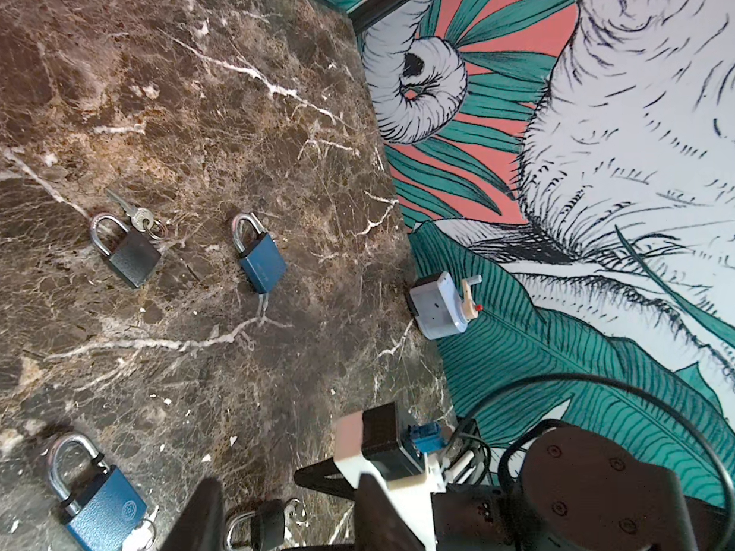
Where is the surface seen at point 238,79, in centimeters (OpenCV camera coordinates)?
(-13.7, -19.4, 39.9)

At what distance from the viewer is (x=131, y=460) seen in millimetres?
238

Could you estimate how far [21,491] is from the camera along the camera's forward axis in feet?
0.601

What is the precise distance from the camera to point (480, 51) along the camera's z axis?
685 millimetres

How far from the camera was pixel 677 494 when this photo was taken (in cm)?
23.5

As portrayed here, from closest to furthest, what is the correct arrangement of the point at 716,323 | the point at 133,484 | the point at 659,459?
the point at 133,484, the point at 716,323, the point at 659,459

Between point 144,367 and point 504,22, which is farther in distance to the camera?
point 504,22

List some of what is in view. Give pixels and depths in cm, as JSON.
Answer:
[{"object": "loose key", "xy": [131, 215], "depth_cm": 26.3}]

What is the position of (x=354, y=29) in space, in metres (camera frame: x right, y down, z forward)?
(-0.029, -0.420, 0.734)

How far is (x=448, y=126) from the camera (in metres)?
0.727

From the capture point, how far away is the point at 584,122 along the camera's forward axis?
0.652m

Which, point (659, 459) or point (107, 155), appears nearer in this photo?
point (107, 155)

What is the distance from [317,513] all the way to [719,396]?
58.2cm

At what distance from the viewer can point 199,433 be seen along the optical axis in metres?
0.288

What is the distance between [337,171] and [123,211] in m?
0.326

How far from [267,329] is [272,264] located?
0.191 ft

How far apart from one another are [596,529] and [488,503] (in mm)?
83

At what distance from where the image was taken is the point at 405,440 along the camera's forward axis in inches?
9.52
